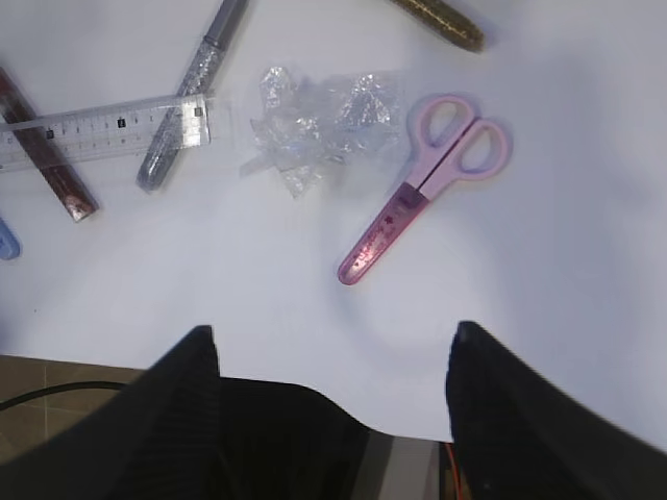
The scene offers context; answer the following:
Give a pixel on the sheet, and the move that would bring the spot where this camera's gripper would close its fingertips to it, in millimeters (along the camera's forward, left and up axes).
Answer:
(313,130), offset (181, 12, 85)

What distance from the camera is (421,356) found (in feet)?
0.979

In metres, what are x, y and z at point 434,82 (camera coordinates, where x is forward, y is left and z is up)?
(0.286, -0.055, 0.083)

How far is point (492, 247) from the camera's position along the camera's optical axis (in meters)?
0.286

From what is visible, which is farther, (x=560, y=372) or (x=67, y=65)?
(x=67, y=65)

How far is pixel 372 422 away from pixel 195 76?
0.231 meters

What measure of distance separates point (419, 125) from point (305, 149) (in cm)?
6.8

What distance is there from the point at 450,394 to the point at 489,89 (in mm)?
208

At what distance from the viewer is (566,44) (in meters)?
0.271

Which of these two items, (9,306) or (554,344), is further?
(9,306)

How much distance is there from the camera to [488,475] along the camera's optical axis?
0.095 m

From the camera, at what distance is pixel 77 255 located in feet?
1.119

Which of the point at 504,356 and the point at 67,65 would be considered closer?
the point at 504,356

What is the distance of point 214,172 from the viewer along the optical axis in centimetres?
31.7

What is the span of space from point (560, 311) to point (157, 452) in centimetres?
25.0

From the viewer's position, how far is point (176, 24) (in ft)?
1.036

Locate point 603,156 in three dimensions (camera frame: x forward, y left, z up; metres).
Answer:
(0.271, -0.141, 0.039)

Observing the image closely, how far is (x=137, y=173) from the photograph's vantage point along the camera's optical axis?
328mm
